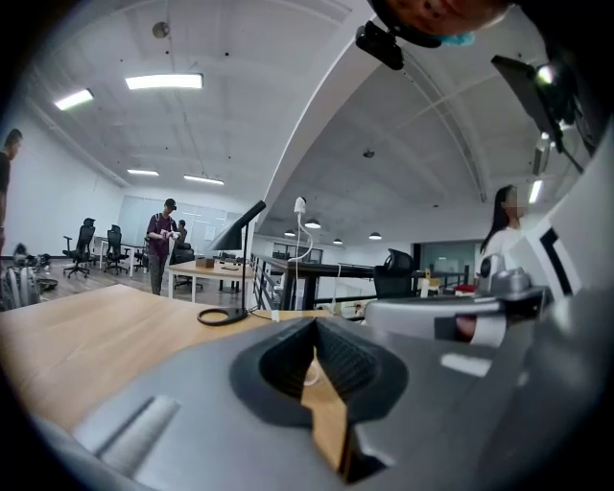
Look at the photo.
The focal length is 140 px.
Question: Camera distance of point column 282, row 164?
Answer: About 1647 millimetres

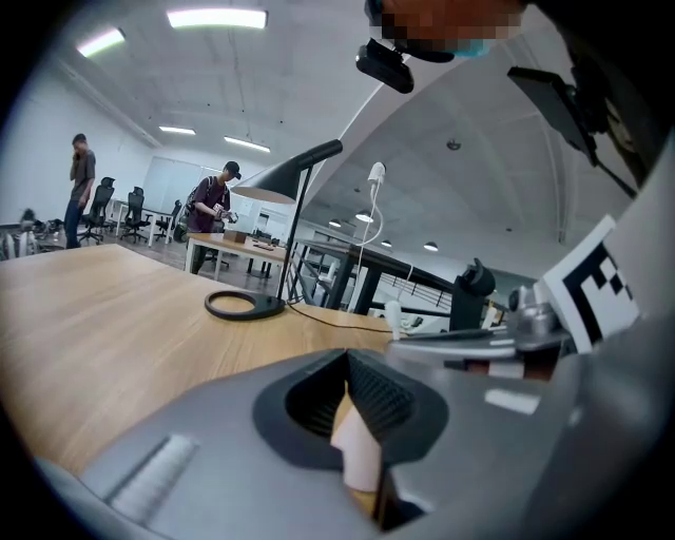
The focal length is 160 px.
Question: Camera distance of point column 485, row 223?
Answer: About 3780 millimetres

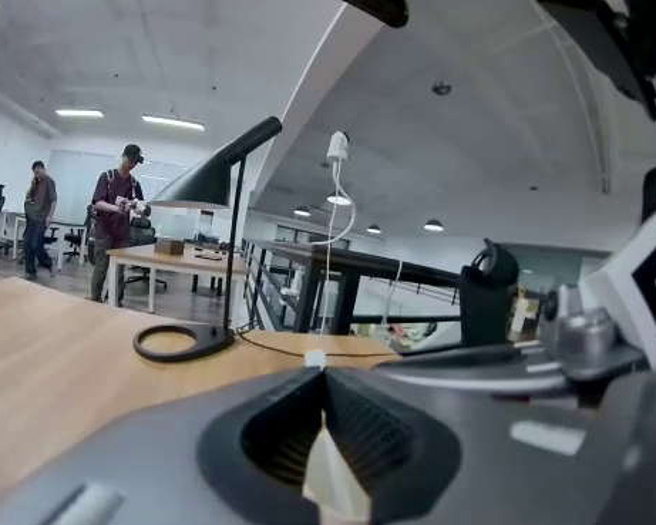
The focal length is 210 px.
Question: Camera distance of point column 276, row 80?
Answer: About 2650 millimetres

